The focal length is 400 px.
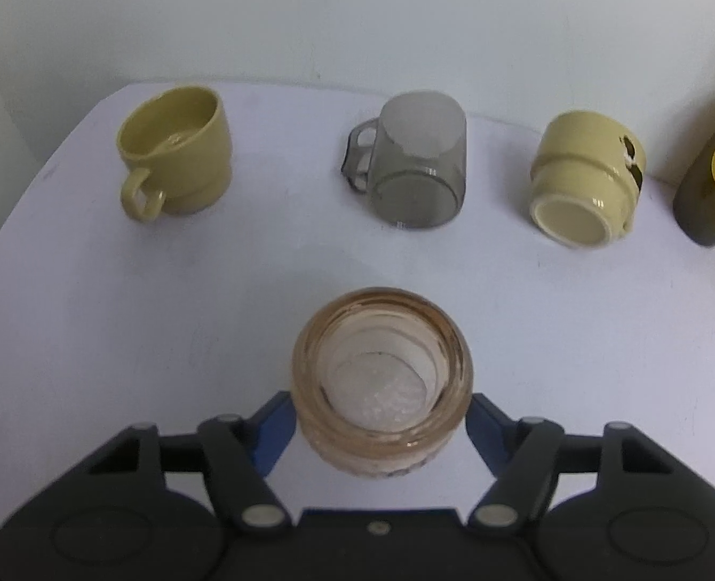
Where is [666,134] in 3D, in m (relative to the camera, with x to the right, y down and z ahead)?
(0.280, -0.151, 0.263)

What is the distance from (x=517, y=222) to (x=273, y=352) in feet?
0.725

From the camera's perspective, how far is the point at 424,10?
9.68 inches

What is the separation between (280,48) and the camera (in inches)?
11.60

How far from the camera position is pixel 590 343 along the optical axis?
259mm

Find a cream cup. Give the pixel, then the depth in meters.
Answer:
[584,191], 0.231 meters

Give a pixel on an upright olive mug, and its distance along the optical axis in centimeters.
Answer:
(175,150), 23.1 centimeters

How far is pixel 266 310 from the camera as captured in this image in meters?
0.262

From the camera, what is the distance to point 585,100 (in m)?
0.268

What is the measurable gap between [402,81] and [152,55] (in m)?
0.249

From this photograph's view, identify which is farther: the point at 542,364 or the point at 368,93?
the point at 368,93

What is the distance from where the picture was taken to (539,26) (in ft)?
0.757

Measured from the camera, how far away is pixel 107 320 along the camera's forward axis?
0.251 meters

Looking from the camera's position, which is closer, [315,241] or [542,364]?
[542,364]

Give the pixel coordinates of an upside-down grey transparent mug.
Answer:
[413, 165]

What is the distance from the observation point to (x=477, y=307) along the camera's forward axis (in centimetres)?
27.0

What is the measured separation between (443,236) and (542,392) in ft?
0.458

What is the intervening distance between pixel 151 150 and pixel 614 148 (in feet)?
1.136

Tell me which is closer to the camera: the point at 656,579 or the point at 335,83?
the point at 656,579

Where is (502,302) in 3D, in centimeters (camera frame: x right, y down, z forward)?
(10.4, 0.8, 27.4)
